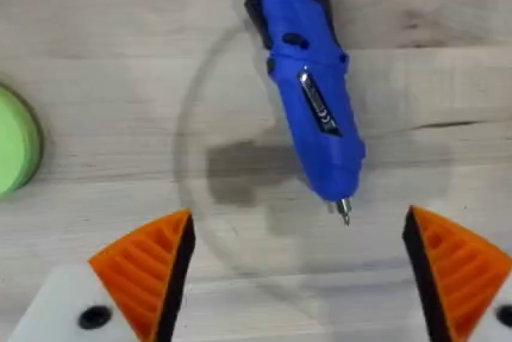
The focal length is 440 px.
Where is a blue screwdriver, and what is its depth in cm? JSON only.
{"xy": [291, 18], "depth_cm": 28.0}
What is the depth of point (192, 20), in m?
0.311
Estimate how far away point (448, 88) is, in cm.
33.7
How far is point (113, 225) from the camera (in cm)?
34.7
